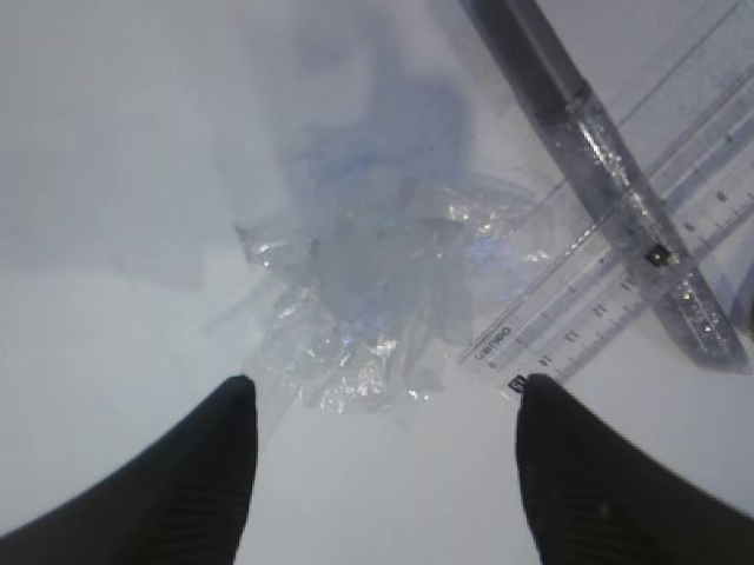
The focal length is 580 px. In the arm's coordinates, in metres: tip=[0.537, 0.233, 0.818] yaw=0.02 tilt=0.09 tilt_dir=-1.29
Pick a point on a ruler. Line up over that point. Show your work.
Ruler: at (582, 299)
Where the gripper would land: (383, 295)
Gap right in the image ≈ 0.058 m
Gap up in the image ≈ -0.002 m
Image right, in the arm's axes = (cos(yaw), sin(yaw)) = (cos(0.02), sin(0.02)) = (1.000, 0.020)
Image up, in the arm's axes = (-sin(yaw), cos(yaw)) = (-0.020, 1.000)
Move = gap right * image right + gap up * image up = 0.058 * (1.000, 0.020) + (-0.002) * (-0.020, 1.000) = (0.058, -0.001) m
New position = tip + move = (0.537, 0.233) + (0.058, -0.001) = (0.595, 0.232) m
Distance to move = sqrt(0.058^2 + (-0.001)^2) = 0.058 m
Lined up before moving (within 0.02 m)? 0.058 >= 0.02, so no
